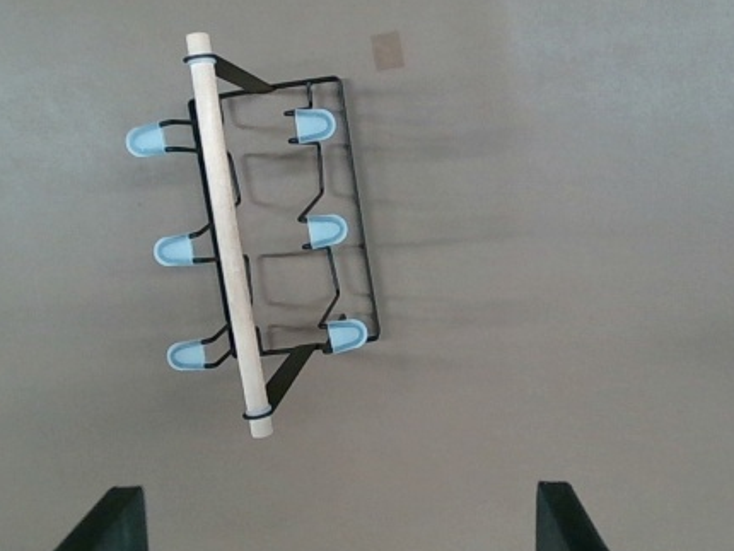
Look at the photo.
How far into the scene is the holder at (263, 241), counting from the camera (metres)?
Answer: 0.579 metres.
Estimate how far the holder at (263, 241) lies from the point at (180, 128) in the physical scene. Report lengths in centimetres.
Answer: 12.0 centimetres.
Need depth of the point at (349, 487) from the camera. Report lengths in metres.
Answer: 0.607 metres.
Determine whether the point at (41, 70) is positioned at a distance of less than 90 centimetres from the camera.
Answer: Yes.
